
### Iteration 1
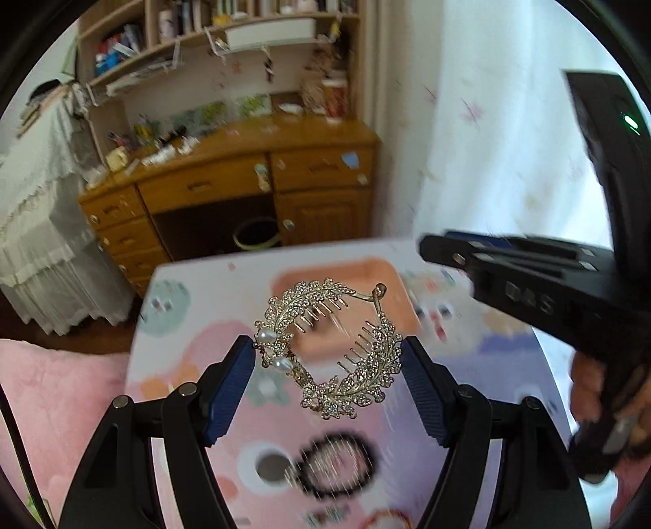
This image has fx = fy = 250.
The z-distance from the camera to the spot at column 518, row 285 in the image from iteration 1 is 7.0cm.

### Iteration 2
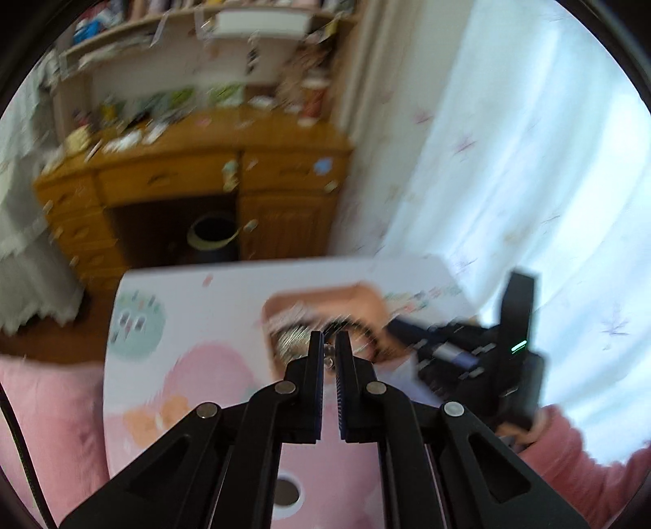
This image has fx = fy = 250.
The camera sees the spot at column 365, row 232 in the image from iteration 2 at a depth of 75.2cm.

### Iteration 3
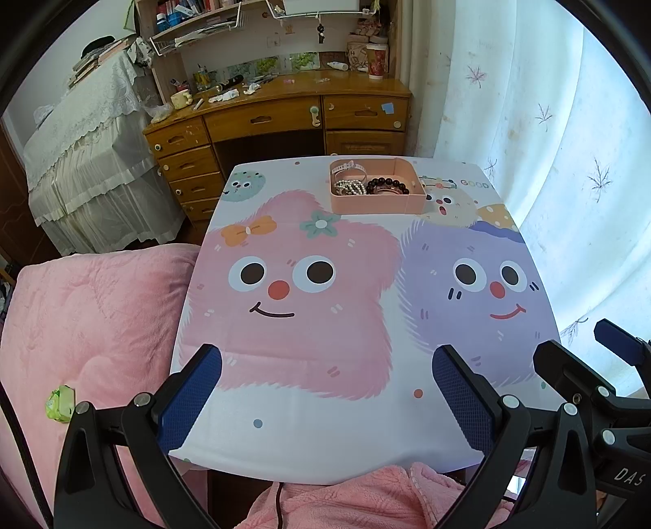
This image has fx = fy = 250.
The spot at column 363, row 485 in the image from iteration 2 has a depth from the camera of 22.7cm.
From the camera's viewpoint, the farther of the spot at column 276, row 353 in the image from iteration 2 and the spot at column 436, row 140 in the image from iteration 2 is the spot at column 436, row 140 in the image from iteration 2.
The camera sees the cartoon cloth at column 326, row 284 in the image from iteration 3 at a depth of 38.7cm.
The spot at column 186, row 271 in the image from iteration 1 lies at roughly 42.0cm from the camera.
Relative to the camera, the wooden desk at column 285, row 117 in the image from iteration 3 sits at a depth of 84.2cm.
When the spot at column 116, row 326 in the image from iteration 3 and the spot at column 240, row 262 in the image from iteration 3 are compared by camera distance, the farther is the spot at column 116, row 326 in the image from iteration 3.
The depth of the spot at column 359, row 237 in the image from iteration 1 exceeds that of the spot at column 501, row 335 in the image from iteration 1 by 66.5cm.
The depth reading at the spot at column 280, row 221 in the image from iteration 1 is 88.4cm.
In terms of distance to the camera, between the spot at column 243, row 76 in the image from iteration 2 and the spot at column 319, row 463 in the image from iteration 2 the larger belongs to the spot at column 243, row 76 in the image from iteration 2.
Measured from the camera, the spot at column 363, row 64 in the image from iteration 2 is 58.9cm away.
